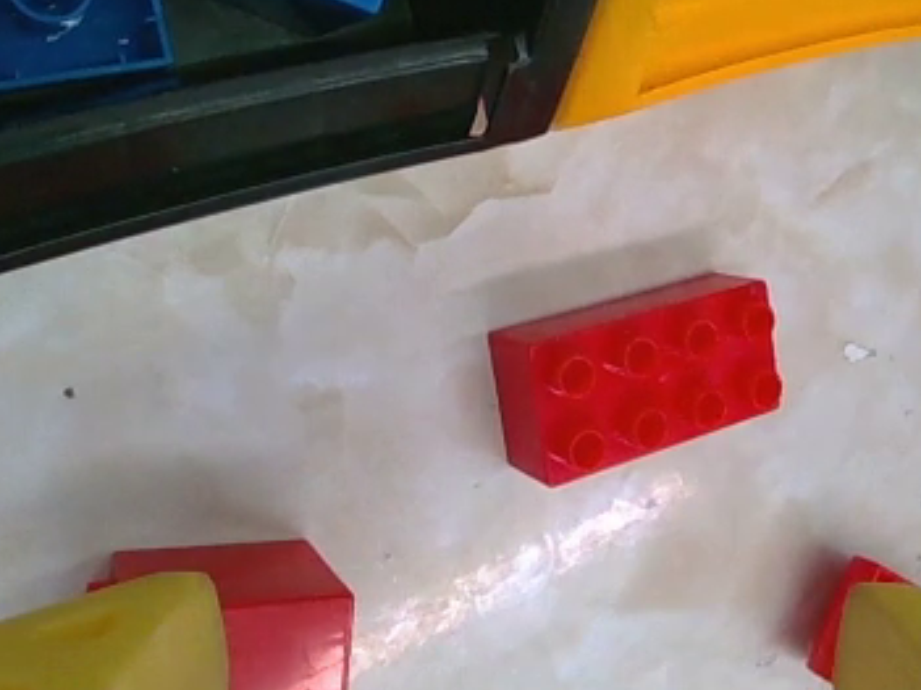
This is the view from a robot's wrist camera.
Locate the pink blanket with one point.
I can't spot any pink blanket.
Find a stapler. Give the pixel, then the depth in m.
This photo doesn't show any stapler.
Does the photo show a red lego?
yes
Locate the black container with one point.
x=203, y=142
